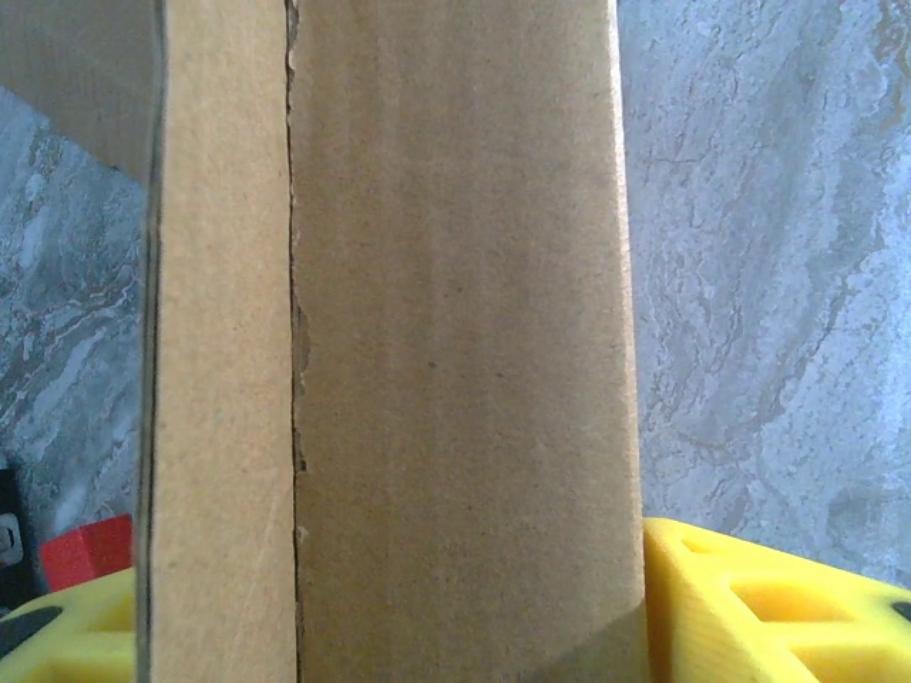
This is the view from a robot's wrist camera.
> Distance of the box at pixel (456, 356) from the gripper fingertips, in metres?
0.038 m
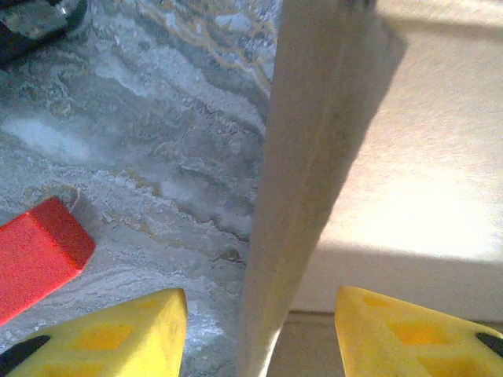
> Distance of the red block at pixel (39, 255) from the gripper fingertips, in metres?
0.082 m
